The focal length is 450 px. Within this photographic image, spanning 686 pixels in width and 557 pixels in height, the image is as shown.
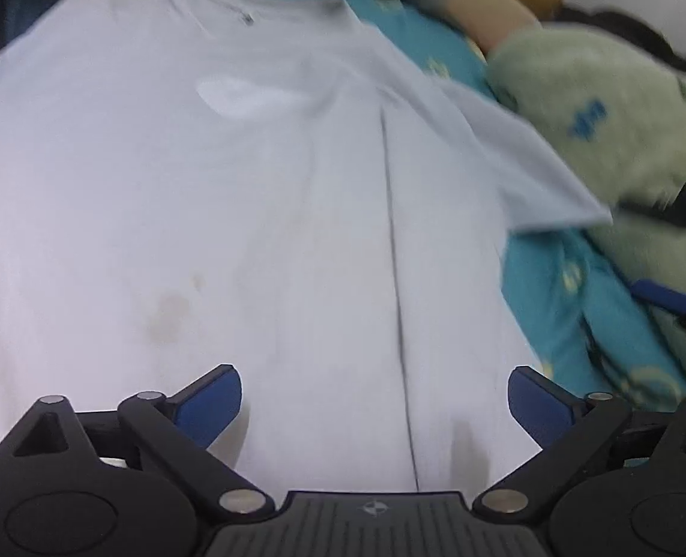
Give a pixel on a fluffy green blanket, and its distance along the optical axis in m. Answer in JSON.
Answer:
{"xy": [641, 133], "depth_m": 0.357}

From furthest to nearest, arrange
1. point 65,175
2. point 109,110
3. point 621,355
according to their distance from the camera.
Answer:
point 621,355
point 109,110
point 65,175

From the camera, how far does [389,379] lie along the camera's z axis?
8.46 inches

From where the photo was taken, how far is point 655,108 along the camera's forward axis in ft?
1.142

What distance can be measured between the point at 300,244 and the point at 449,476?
5.67 inches

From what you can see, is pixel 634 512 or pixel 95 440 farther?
pixel 95 440

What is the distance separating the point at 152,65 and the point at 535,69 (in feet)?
1.321

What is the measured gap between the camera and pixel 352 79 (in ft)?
1.219

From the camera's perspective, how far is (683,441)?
6.6cm

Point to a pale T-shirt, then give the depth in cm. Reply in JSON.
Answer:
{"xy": [228, 204], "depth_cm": 23.6}

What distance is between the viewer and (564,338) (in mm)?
305

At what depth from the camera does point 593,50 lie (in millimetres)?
396

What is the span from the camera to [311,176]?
27.6 centimetres

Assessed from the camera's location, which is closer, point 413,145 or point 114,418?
point 114,418

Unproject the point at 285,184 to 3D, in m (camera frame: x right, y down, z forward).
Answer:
(-0.035, -0.056, 0.263)

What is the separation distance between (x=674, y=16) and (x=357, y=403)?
53.69 inches

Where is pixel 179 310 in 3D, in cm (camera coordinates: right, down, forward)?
(-7.4, 1.5, 19.2)

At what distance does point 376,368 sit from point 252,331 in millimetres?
63

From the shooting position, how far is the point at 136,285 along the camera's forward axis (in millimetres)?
192
